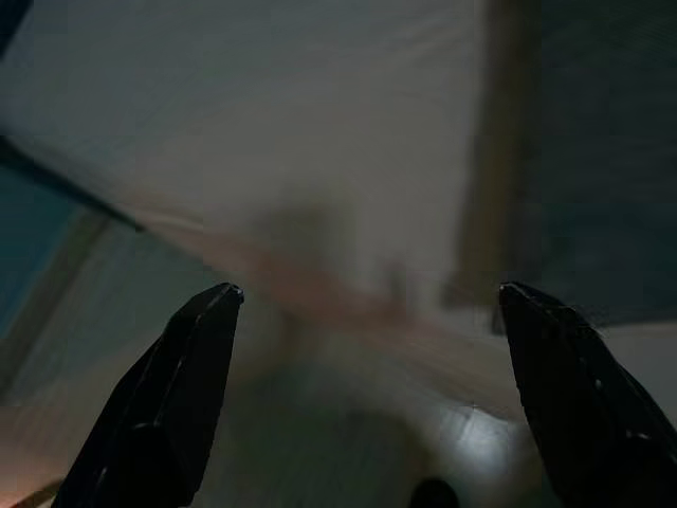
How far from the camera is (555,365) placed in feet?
0.274

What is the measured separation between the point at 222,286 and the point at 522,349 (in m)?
0.076

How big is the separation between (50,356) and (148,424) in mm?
1008

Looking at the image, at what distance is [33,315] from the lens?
0.855 m

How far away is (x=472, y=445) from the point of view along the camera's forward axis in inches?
26.56

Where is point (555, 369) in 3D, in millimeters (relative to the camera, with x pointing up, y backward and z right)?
(-23, -84, 42)

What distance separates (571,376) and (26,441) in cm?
108.7

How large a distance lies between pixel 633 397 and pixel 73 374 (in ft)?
3.347

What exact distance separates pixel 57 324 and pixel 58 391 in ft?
0.441

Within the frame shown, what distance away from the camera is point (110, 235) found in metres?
0.897

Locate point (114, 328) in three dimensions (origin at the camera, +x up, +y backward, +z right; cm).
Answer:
(-15.4, -87.5, -46.9)

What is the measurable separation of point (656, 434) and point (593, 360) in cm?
1.5

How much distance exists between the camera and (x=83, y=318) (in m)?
0.879

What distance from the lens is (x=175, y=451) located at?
2.76 inches

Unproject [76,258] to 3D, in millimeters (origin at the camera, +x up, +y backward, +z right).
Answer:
(-11, -885, -555)

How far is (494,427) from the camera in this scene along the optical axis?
673 millimetres

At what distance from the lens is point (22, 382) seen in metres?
0.869

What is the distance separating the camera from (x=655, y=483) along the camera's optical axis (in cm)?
7.8
